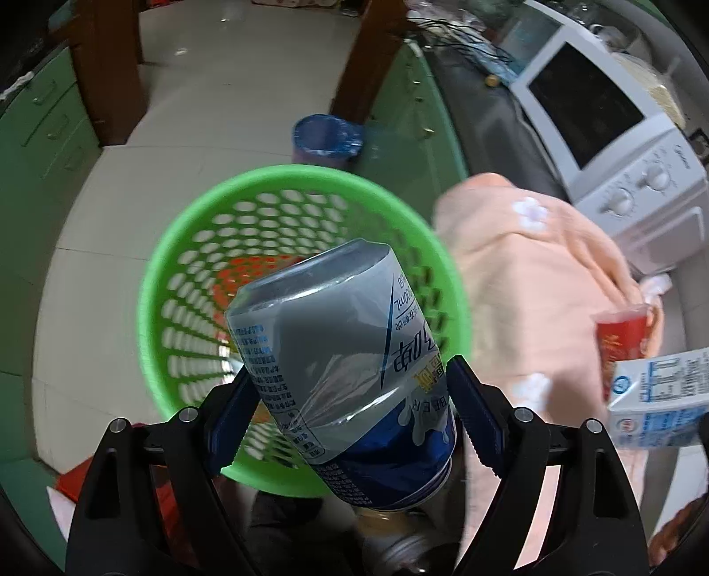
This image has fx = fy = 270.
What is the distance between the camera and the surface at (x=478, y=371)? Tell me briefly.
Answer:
23.8 centimeters from the camera.
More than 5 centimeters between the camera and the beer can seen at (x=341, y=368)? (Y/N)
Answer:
Y
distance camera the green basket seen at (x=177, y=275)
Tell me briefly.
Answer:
About 18.8 centimeters from the camera.
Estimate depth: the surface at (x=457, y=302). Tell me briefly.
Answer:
Roughly 23.2 centimeters.
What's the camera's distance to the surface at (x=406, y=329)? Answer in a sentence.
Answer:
That's 8.8 centimeters.
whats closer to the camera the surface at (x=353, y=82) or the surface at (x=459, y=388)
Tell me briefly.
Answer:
the surface at (x=459, y=388)
